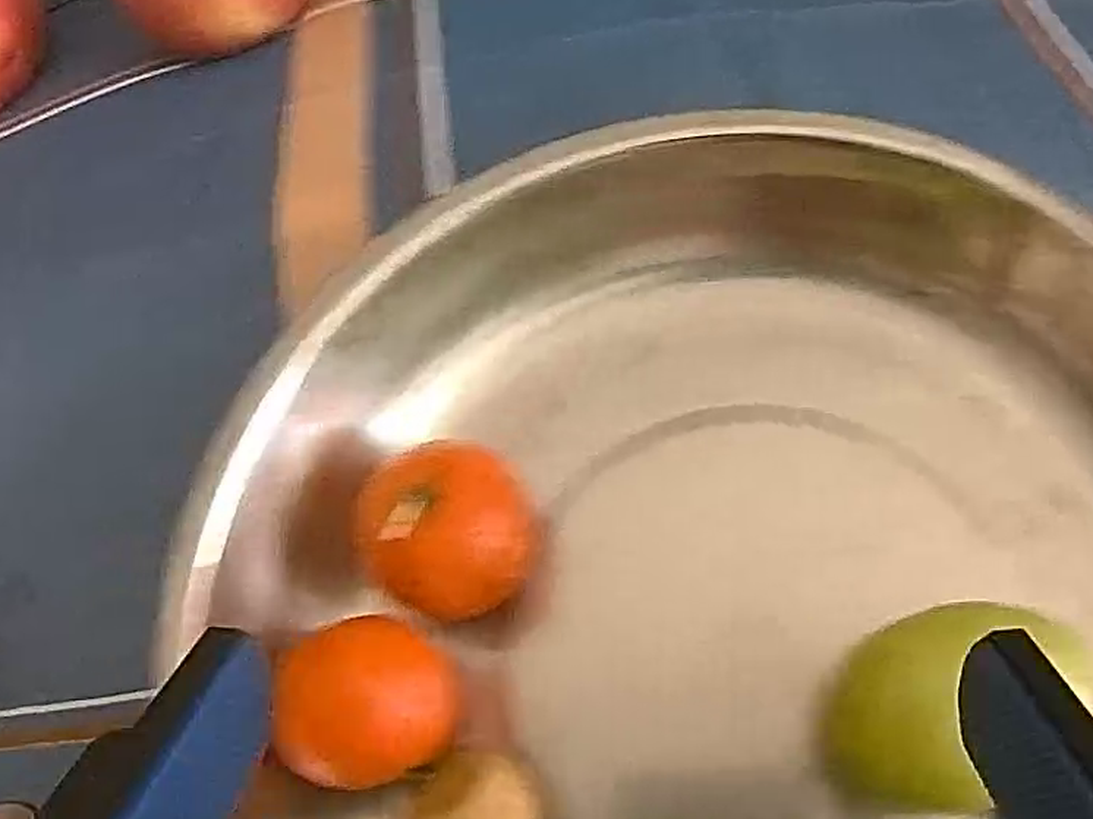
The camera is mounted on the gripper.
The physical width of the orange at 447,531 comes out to 3 cm.
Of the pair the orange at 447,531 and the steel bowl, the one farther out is the steel bowl.
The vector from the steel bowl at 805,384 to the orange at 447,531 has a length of 9 cm.
